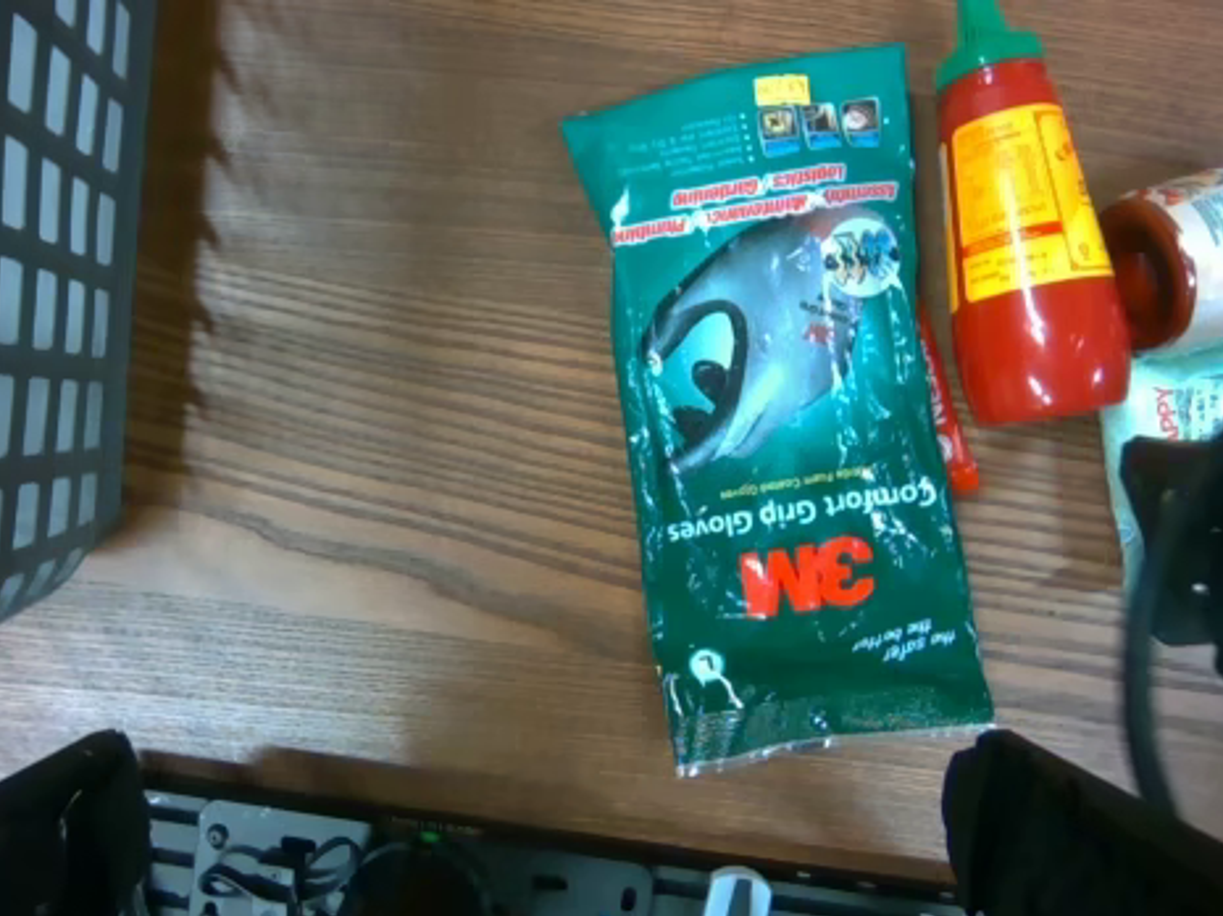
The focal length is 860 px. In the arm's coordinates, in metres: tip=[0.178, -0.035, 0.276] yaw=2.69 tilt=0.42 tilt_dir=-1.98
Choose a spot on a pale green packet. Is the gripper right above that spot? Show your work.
Pale green packet: pixel (1192, 385)
Where the gripper would land: (568, 524)
Gap right in the picture: about 0.256 m
Gap up in the picture: about 0.064 m
Picture right, in the arm's axes = (cos(yaw), sin(yaw)) = (cos(2.69), sin(2.69)) = (-0.900, 0.436)
Picture up, in the arm's axes = (-sin(yaw), cos(yaw)) = (-0.436, -0.900)
Move = gap right * picture right + gap up * picture up = 0.256 * (-0.900, 0.436) + 0.064 * (-0.436, -0.900) = (-0.258, 0.054) m
Target = tip + move = (0.178, -0.035) + (-0.258, 0.054) = (-0.080, 0.019) m
Distance to move = sqrt((-0.258)^2 + 0.054^2) = 0.264 m
Lined up (within 0.02 m)? 0.264 >= 0.02, so no
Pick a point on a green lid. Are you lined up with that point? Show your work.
Green lid: pixel (987, 43)
Where the gripper would land: (568, 524)
Gap right in the picture: about 0.163 m
Gap up in the picture: about 0.197 m
Picture right, in the arm's axes = (cos(yaw), sin(yaw)) = (cos(2.69), sin(2.69)) = (-0.900, 0.436)
Picture up, in the arm's axes = (-sin(yaw), cos(yaw)) = (-0.436, -0.900)
Move = gap right * picture right + gap up * picture up = 0.163 * (-0.900, 0.436) + 0.197 * (-0.436, -0.900) = (-0.233, -0.106) m
Target = tip + move = (0.178, -0.035) + (-0.233, -0.106) = (-0.055, -0.141) m
Distance to move = sqrt((-0.233)^2 + (-0.106)^2) = 0.256 m
Lined up (within 0.02 m)? 0.256 >= 0.02, so no
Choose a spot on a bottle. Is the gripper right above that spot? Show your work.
Bottle: pixel (1034, 293)
Where the gripper would land: (568, 524)
Gap right in the picture: about 0.175 m
Gap up in the picture: about 0.095 m
Picture right, in the arm's axes = (cos(yaw), sin(yaw)) = (cos(2.69), sin(2.69)) = (-0.900, 0.436)
Picture up, in the arm's axes = (-sin(yaw), cos(yaw)) = (-0.436, -0.900)
Move = gap right * picture right + gap up * picture up = 0.175 * (-0.900, 0.436) + 0.095 * (-0.436, -0.900) = (-0.199, -0.009) m
Target = tip + move = (0.178, -0.035) + (-0.199, -0.009) = (-0.021, -0.044) m
Distance to move = sqrt((-0.199)^2 + (-0.009)^2) = 0.199 m
Lined up (within 0.02 m)? 0.199 >= 0.02, so no
